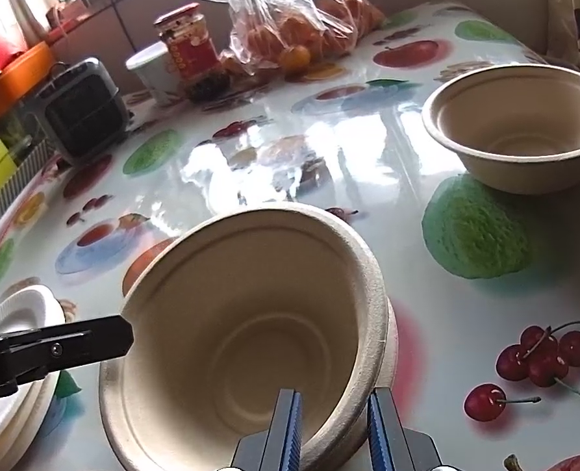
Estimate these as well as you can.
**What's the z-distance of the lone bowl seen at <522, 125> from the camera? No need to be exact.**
I'd say 252 mm.

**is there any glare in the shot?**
yeah, there's bright light reflecting off the shiny surface around the middle.

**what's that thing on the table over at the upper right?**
it's a plain beige bowl.

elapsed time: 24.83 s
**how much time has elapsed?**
24.83 s have elapsed.

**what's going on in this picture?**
a gripper is reaching over a table with a shiny fruit-patterned cover, with a tilted beige bowl by its jaws and various other items around.

